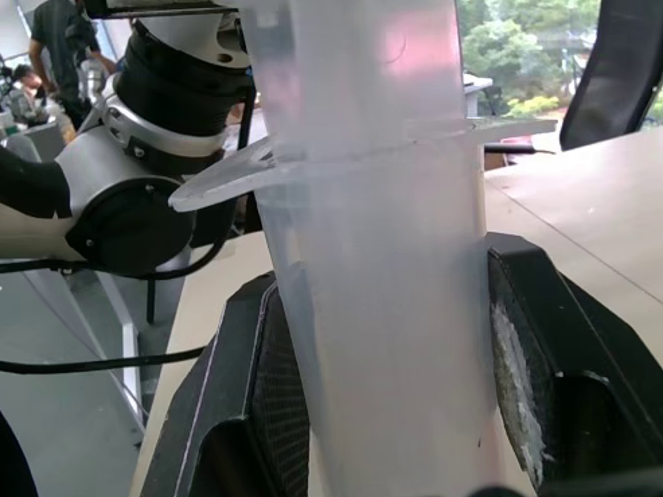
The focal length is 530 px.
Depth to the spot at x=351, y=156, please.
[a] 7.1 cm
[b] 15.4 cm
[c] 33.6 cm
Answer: a
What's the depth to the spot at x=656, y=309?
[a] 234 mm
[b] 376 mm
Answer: b
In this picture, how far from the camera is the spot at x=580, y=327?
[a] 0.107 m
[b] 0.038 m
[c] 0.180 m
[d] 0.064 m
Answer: d
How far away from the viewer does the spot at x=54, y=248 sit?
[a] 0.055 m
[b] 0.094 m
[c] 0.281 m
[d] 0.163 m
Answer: c
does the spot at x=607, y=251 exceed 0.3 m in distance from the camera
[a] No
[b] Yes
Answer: b
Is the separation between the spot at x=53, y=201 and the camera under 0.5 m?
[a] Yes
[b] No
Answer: a
